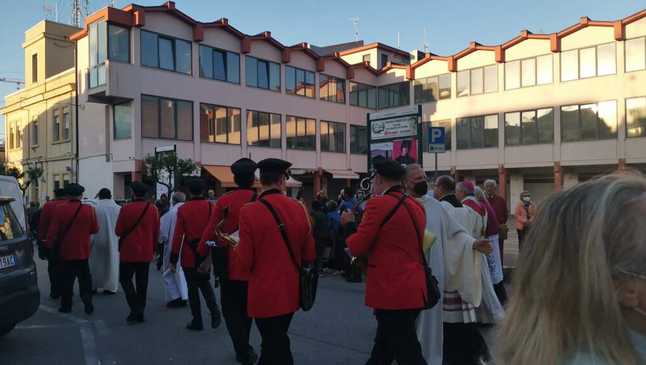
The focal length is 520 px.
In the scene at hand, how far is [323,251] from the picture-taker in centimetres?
1215

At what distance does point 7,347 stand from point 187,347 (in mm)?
2182

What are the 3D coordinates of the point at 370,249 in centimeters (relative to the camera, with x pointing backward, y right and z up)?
(-422, 39, -54)

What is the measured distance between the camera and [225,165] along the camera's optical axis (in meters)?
29.4

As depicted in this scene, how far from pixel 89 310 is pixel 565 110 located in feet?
96.3

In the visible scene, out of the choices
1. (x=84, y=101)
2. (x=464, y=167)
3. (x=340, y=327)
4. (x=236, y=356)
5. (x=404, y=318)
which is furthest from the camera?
(x=464, y=167)

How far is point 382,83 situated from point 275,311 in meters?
36.3

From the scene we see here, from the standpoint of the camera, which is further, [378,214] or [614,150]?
[614,150]

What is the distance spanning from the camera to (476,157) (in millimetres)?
34164

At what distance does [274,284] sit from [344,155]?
33.1m

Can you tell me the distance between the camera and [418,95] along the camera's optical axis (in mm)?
37095

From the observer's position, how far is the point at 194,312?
22.6ft

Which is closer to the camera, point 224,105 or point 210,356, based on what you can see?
point 210,356

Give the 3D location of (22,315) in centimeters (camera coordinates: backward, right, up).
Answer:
(-576, -332, -146)

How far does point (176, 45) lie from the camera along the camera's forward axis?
89.8 ft

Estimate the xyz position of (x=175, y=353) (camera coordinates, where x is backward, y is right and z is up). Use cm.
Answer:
(-589, -166, -193)

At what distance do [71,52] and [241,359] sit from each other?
3579 cm

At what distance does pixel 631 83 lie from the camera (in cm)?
2827

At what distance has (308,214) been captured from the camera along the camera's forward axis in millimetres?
4406

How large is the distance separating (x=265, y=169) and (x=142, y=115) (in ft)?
75.7

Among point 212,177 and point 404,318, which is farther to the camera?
point 212,177

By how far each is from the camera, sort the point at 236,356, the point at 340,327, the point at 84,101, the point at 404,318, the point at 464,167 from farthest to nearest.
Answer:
the point at 464,167 > the point at 84,101 > the point at 340,327 > the point at 236,356 > the point at 404,318

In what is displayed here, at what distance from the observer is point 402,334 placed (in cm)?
409
